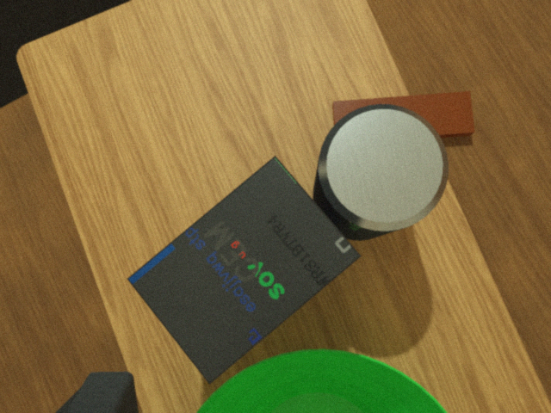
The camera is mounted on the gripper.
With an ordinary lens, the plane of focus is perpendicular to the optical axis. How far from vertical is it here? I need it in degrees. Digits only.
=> 83
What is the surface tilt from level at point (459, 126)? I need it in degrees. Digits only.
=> 0
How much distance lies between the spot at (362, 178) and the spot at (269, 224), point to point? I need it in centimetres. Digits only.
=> 7
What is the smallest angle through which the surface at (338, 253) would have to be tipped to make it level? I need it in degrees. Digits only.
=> 0
